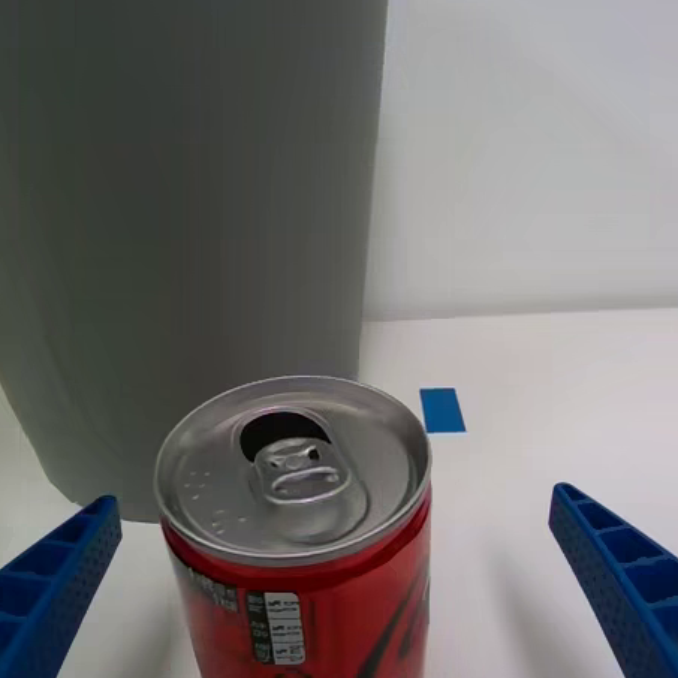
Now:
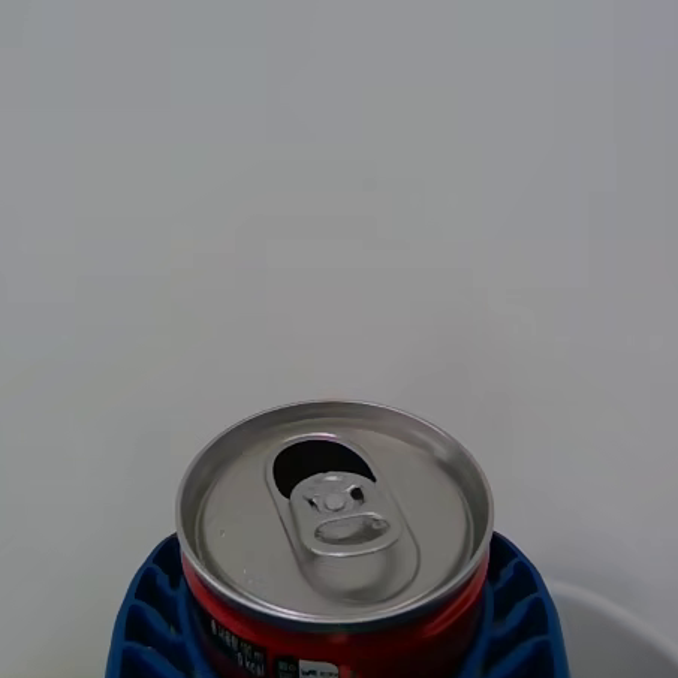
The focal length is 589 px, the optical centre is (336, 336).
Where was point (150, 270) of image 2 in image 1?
out of view
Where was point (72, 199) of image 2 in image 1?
out of view
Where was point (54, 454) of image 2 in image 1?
out of view
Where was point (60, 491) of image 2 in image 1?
out of view
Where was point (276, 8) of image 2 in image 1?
out of view
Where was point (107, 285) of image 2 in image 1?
out of view
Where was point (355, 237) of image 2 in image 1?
out of view
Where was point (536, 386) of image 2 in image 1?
out of view
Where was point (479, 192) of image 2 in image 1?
out of view
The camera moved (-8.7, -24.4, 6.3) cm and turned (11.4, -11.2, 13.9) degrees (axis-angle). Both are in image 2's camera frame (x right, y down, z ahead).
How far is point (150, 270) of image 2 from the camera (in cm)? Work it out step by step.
Same point in image 1: out of view, so can't triangulate
Depth ≈ 24.3 cm
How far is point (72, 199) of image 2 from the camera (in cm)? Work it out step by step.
Same point in image 1: out of view, so can't triangulate
Depth ≈ 24.2 cm
